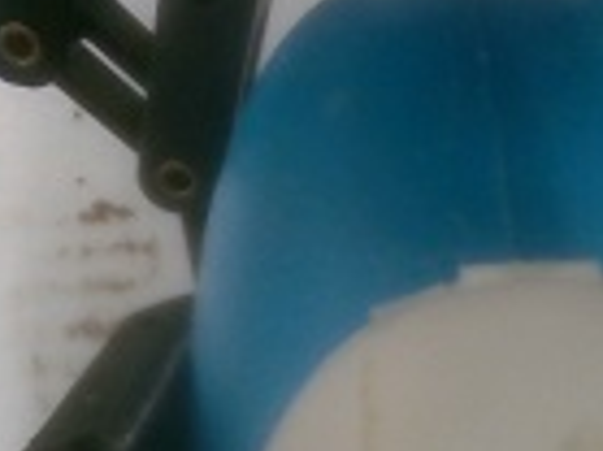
> What's the distance from my viewpoint to pixel <45, 41>?
95 millimeters
> what is distance of pixel <292, 101> to the camera
79 millimeters
> How far away from the viewer does pixel <162, 258> sit?
288 millimeters
> Is pixel <249, 422> at less than 120 millimeters from the camera? Yes or no?
Yes
